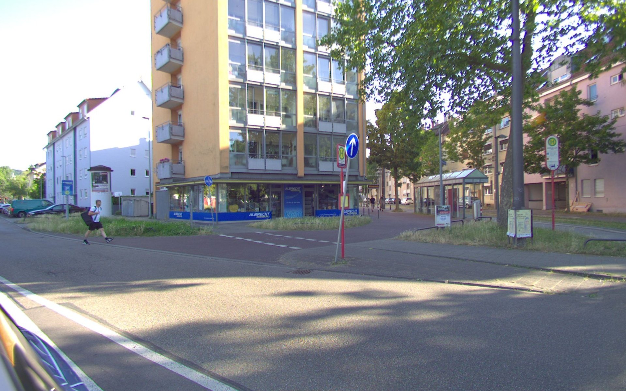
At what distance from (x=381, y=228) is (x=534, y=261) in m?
9.37

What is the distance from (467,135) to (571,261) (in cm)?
3661

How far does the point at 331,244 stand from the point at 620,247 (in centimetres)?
861

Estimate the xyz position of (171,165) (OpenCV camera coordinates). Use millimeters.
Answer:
(-9933, -2027, 23564)

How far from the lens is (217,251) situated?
1069cm

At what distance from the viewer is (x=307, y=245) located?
11.7 metres

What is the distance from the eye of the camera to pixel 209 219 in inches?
832

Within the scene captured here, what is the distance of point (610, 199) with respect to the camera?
1069 inches

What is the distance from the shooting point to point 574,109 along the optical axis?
93.0ft

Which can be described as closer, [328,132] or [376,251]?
[376,251]

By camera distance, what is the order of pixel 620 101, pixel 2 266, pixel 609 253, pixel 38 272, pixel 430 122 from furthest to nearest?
pixel 620 101, pixel 430 122, pixel 609 253, pixel 2 266, pixel 38 272

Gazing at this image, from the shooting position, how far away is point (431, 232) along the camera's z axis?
45.7ft

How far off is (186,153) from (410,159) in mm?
21632

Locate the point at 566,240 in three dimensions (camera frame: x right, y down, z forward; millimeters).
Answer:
(8240, 1437, 10373)

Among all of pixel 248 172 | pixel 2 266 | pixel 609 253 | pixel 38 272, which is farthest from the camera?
pixel 248 172

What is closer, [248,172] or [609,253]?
[609,253]

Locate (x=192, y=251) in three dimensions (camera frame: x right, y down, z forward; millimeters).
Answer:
(-3776, 1814, 10623)

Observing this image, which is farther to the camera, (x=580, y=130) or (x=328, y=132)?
(x=580, y=130)

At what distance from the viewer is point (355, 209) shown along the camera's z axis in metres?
25.2

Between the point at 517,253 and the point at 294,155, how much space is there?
1563cm

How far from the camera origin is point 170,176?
77.1 feet

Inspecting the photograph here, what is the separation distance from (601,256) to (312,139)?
18055mm

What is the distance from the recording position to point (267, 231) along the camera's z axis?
16629mm
